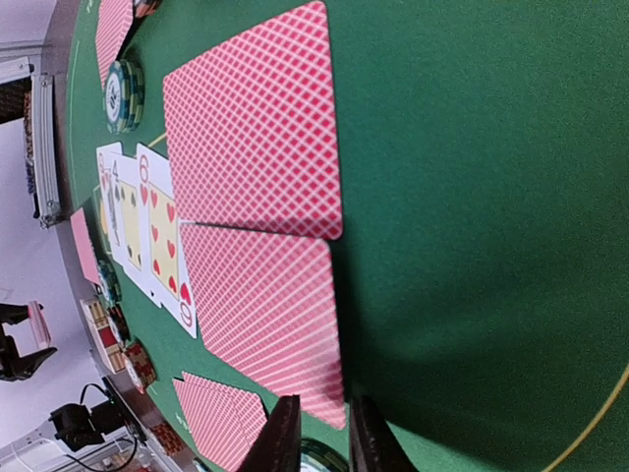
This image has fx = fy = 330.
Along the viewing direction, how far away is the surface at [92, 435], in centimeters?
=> Maybe 44.7 cm.
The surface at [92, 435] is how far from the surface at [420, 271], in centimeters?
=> Around 69.3 cm, point to point.
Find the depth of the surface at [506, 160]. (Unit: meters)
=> Somewhere near 0.055 m.
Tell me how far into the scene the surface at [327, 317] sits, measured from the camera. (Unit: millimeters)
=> Roughly 87 mm.
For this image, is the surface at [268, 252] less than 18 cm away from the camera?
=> yep
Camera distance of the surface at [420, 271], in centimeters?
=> About 7.3 cm from the camera.
